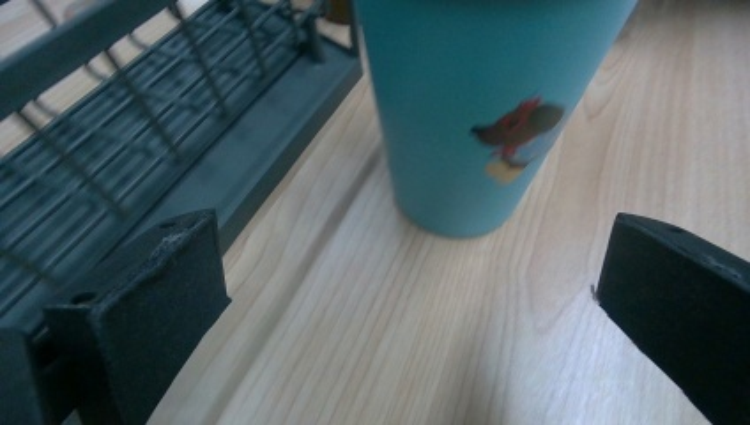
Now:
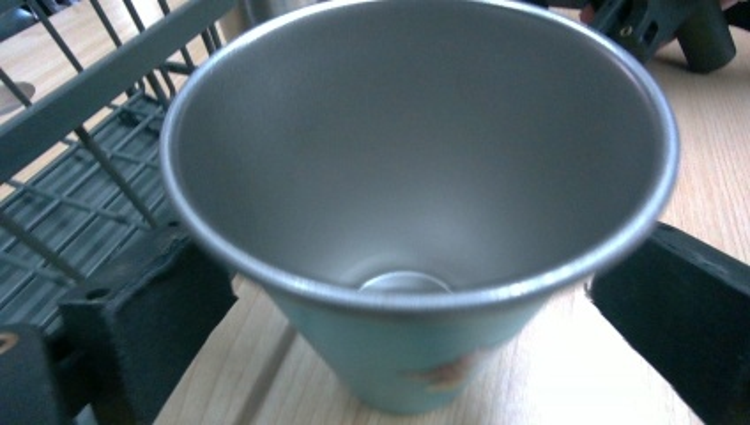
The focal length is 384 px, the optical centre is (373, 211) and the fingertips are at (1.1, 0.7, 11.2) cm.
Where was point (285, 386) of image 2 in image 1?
[357, 216]
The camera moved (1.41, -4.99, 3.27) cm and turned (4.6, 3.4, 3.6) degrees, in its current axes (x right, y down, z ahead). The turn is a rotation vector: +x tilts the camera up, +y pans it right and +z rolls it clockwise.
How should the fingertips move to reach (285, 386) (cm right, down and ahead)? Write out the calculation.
Same point in image 1: (357, 216)
Lens distortion: small
Without the rotation = (357, 216) rotated by (-4.6, -3.4, -3.6) degrees = (335, 249)
Shift in y = 249 − 386 = -137 px
Pixels from centre = 249 − 211 = 38 px
Depth = (focal length × move down − pixels from centre × move ahead) ÷ shift = (384 × (-4.99) − 38 × 3.27) ÷ (-137) = (-1916.16 − 124.26) ÷ (-137) = -2040.42 ÷ (-137) = 14.9 cm
Right of the camera = (x − centre x) × depth ÷ focal length = (285 − 373) × 14.9 ÷ 384 = -3.4 cm
Down from the camera = (y − centre y) × depth ÷ focal length = (386 − 211) × 14.9 ÷ 384 = 6.8 cm
Offset = (right, down, depth) − fingertips = (-3.4, 6.8, 14.9) − (1.1, 0.7, 11.2) = (-4.5, 6.1, 3.7) cm
Between the fingers? no
